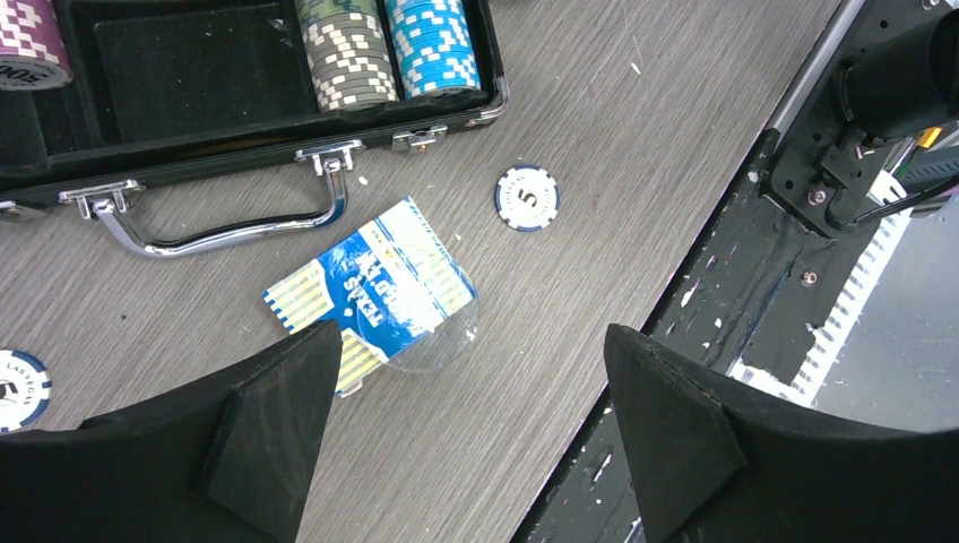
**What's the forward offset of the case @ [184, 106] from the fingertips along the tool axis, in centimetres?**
Approximately 14.5 centimetres.

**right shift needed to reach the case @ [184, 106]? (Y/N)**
N

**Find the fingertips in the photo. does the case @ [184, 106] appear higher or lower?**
Higher.

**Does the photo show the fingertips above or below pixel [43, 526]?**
Above.

